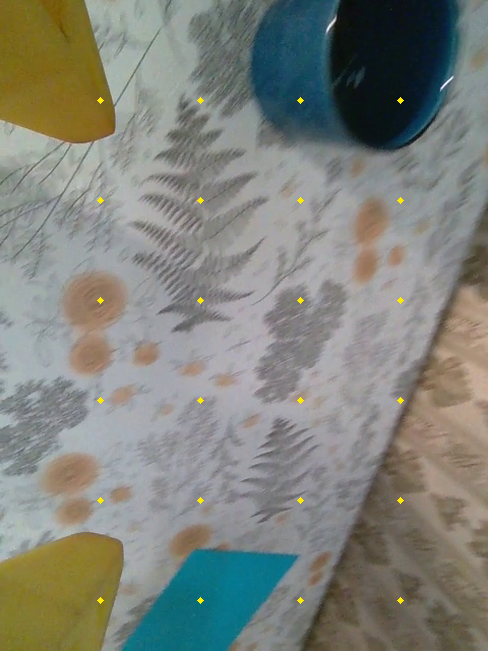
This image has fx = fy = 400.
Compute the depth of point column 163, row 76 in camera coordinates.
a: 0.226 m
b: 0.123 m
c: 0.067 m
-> a: 0.226 m
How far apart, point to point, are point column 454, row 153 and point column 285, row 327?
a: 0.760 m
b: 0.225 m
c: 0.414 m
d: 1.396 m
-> b: 0.225 m
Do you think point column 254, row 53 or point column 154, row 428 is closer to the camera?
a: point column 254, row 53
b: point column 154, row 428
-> a: point column 254, row 53
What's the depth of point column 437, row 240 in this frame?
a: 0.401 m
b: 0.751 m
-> a: 0.401 m
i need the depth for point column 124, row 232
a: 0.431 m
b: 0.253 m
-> b: 0.253 m
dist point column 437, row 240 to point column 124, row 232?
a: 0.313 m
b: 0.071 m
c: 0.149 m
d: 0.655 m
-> a: 0.313 m
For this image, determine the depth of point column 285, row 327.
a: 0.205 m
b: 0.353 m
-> b: 0.353 m
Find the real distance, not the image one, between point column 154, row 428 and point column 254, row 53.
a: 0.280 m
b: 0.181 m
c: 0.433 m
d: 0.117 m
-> a: 0.280 m
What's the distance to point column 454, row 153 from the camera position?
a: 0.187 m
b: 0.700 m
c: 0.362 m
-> c: 0.362 m
